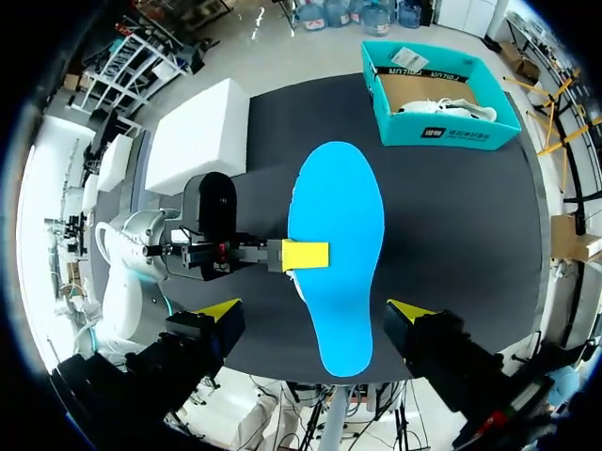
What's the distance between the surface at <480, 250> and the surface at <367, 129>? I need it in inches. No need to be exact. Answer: 18 inches
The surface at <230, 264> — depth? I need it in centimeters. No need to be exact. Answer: 17 centimeters
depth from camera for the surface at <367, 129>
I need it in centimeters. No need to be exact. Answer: 48 centimeters
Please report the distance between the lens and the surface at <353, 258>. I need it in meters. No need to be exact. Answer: 0.17 meters
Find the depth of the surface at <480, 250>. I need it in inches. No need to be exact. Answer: 16 inches
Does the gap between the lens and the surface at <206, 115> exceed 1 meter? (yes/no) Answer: no
